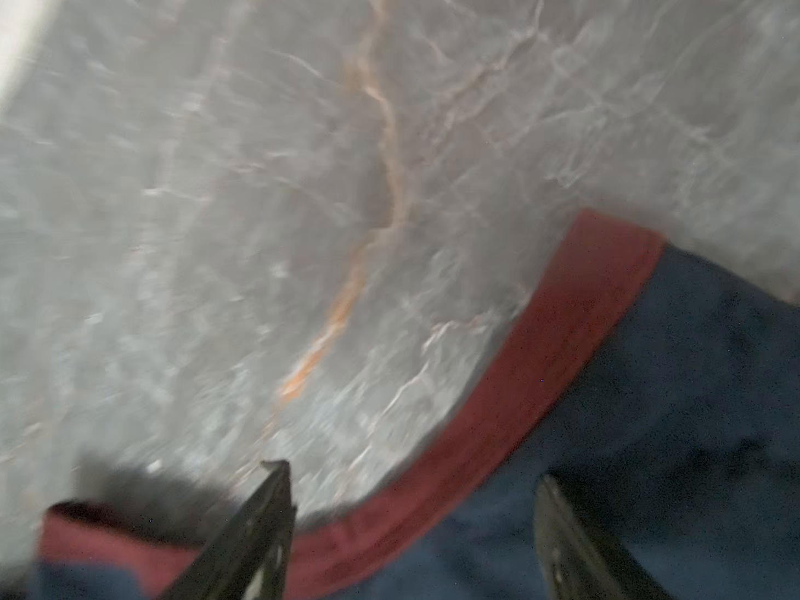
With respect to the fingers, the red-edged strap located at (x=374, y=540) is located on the left.
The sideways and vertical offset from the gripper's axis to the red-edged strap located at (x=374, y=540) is 12 millimeters left and 38 millimeters down.
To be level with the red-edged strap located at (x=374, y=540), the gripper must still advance 10 millimeters.
